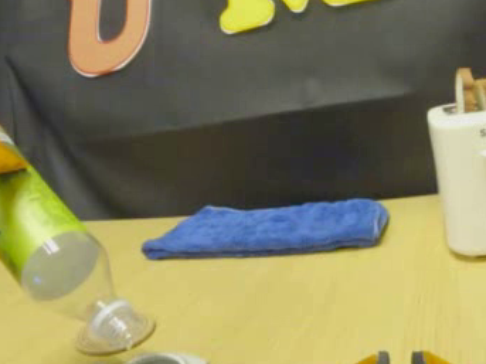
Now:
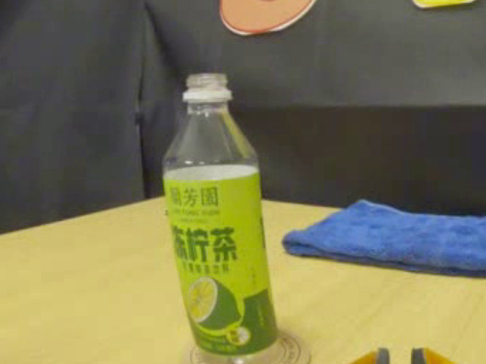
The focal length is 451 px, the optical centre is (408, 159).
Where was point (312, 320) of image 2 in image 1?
[156, 309]
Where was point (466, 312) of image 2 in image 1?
[270, 281]
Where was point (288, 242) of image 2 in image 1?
[146, 250]
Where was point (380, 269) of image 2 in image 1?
[214, 259]
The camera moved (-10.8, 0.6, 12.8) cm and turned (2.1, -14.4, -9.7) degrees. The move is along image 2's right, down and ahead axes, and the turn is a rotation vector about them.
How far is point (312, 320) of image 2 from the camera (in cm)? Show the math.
Match in image 1: (156, 309)
Lens distortion: too large to triangulate
Depth ≈ 34.5 cm
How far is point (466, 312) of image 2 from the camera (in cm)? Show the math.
Match in image 1: (270, 281)
Lens distortion: too large to triangulate
Depth ≈ 36.1 cm
